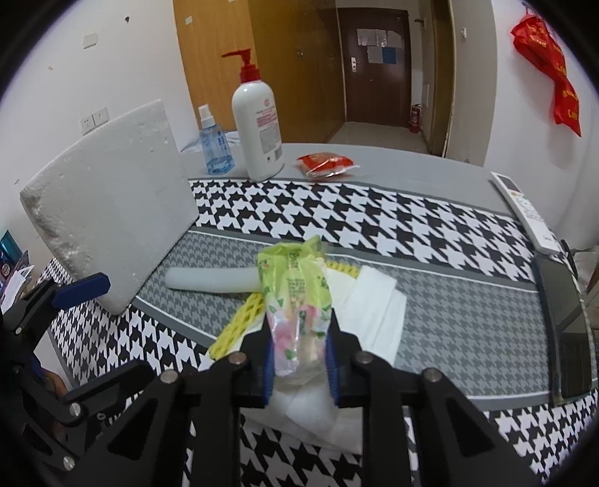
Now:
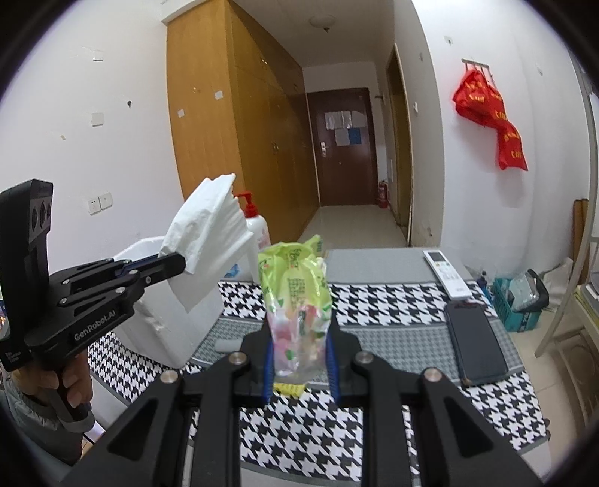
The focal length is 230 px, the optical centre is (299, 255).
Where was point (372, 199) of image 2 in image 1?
[403, 122]
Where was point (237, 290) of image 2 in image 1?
[224, 190]
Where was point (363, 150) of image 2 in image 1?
[397, 71]
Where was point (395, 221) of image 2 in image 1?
[426, 147]
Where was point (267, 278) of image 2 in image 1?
moved
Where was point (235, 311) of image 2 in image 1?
[213, 219]
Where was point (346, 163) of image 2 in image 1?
[378, 81]
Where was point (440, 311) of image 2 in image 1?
[526, 263]
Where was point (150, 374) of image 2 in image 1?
[89, 320]
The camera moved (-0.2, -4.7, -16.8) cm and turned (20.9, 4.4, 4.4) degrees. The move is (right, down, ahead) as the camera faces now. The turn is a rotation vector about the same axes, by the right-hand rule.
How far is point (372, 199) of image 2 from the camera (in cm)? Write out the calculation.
In image 1: (403, 122)
Lens distortion: too large to triangulate
Depth by eye ≈ 375.4 cm
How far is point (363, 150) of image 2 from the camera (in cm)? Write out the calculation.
In image 1: (397, 71)
Lens distortion: too large to triangulate
Depth by eye ≈ 342.3 cm
